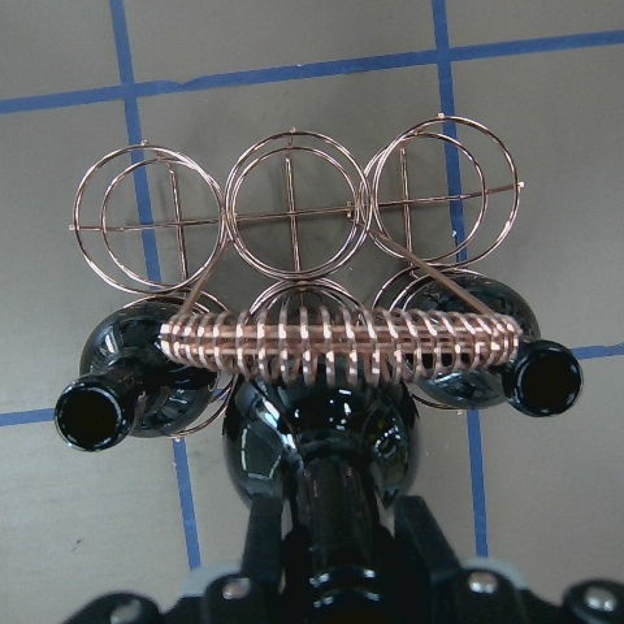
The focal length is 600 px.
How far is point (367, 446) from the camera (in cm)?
18.0
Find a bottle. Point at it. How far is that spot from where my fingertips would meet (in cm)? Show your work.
Where the fingertips would meet: at (339, 534), depth ≈ 16.0 cm
Bottle: at (128, 390), depth ≈ 22.7 cm
Ahead = object depth - fingertip depth = 22.7 - 16.0 = 6.7 cm
Right of the fingertips ≈ -7.5 cm
Down from the fingertips ≈ -2.9 cm
Straight-line distance = √(ahead² + right² + down²) = √(6.7² + (-7.5)² + (-2.9)²) = 10.5 cm
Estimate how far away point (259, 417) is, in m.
0.19
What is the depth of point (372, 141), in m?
0.46
